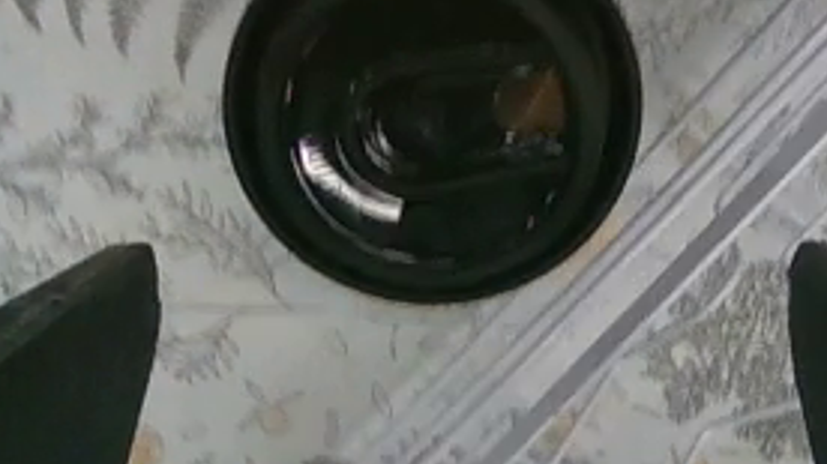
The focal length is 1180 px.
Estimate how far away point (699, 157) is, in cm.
35.3
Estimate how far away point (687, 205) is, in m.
0.357
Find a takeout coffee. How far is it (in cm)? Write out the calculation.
Location: (429, 94)
Edges: (223, 97), (639, 97)
Size in pixels = 639 − 223 = 416 px
Physical size ≈ 8.6 cm
Distance from the camera = focal length × physical size / size in pixels = 1180 × 8.6 / 416 = 24.4 cm
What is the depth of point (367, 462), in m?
0.377
